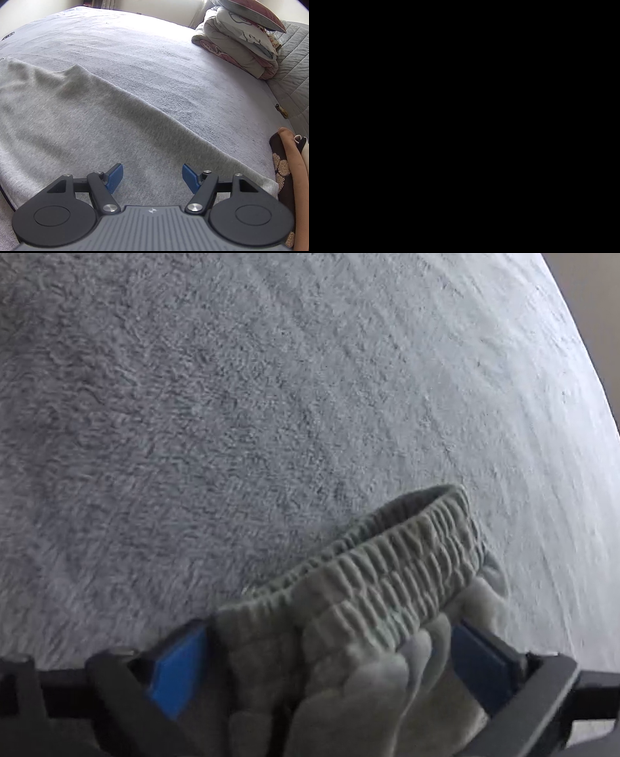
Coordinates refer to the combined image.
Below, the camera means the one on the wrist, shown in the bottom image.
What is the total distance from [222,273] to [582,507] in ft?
1.868

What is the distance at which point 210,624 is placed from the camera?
14.0 centimetres

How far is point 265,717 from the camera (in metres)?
0.133

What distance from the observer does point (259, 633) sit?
0.137m

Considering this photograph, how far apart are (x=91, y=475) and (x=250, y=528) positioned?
0.203ft

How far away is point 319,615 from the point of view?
0.446ft

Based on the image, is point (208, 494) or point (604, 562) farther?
point (604, 562)

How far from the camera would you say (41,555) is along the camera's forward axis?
0.120 metres

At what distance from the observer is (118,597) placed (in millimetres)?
133

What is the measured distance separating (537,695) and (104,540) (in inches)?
4.70

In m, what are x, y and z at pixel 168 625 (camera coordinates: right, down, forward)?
(-0.044, 0.037, 0.143)

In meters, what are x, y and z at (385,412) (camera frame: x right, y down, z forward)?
(0.041, -0.051, 0.265)

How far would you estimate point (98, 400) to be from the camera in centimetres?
14.4

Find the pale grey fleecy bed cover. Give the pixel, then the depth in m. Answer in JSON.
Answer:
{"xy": [237, 324], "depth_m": 0.198}

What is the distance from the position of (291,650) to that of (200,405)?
0.092 meters

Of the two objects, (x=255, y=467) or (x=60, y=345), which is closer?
(x=60, y=345)

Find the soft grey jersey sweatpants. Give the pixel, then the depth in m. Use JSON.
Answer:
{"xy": [369, 581], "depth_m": 0.145}

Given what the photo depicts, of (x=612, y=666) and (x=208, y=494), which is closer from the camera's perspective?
(x=208, y=494)

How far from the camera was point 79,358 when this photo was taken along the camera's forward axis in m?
0.142
